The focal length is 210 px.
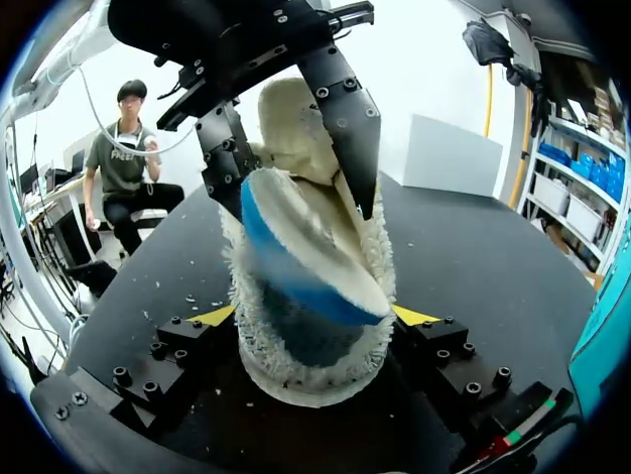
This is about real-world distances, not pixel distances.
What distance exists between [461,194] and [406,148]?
0.17m

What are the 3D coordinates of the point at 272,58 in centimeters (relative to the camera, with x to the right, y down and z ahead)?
(-2.1, -8.8, 7.7)

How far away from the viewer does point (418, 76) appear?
113.5cm

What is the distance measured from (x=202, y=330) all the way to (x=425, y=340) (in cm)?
8.6

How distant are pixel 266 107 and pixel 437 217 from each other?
0.826 ft

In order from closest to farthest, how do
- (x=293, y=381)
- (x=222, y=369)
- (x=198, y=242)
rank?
(x=293, y=381)
(x=222, y=369)
(x=198, y=242)

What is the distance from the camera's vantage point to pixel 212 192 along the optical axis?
0.10m

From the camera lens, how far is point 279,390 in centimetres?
6.7

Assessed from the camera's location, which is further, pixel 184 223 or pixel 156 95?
pixel 156 95

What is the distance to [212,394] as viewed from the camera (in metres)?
0.07

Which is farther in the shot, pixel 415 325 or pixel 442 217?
pixel 442 217

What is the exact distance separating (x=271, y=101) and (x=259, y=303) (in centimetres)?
15.0

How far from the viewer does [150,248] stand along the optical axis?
17.2 centimetres

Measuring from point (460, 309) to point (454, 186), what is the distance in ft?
1.17

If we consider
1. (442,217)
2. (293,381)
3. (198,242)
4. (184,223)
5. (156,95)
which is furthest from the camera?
(156,95)

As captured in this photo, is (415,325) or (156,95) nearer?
(415,325)

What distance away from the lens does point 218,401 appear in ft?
0.23

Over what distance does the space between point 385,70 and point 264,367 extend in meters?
1.73

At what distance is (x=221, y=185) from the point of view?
0.10m

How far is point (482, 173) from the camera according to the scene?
0.36 m

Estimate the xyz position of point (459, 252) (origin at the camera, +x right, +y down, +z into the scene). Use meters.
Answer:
(0.153, 0.017, 0.190)

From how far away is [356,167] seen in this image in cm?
8.5

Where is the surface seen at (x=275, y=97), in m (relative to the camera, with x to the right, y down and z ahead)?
(-0.031, -0.110, 0.140)
